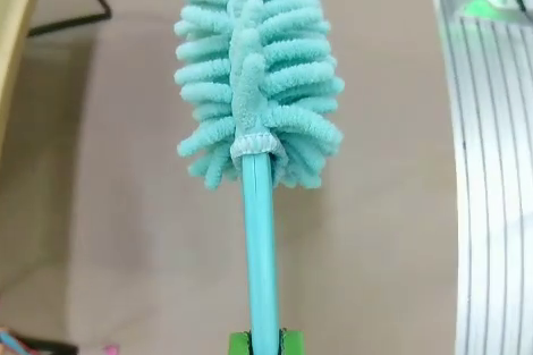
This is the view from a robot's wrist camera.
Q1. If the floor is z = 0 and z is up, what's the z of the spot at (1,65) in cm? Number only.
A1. 16.2

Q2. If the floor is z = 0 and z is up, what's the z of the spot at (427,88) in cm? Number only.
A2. 0.0

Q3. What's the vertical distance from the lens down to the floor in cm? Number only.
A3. 39.8

